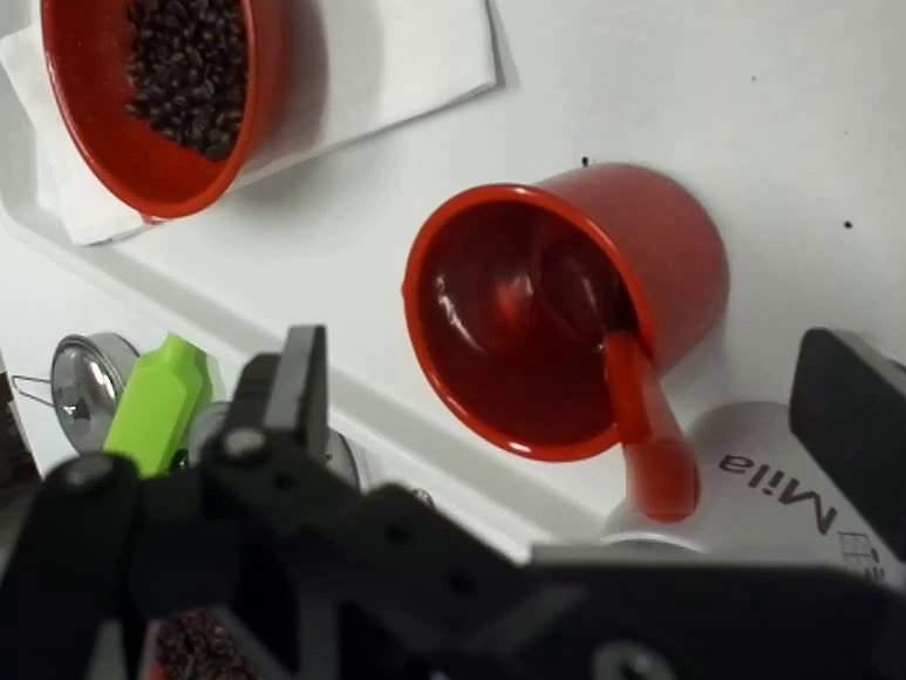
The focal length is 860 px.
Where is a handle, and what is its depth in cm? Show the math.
Position in the image: (656, 451)
Endpoints: (618, 431), (675, 421)
Span in pixels = √((675 − 618)² + (431 − 421)²) = 58 px
True span ≈ 1.2 cm
Distance = focal length × true span / span in pixels = 860 × 1.2 / 58 = 17.8 cm
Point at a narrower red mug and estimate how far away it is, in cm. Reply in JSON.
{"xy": [516, 372], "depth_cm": 31.1}
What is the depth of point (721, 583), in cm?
9.4
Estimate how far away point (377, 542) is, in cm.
9.1
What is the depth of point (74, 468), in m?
0.11
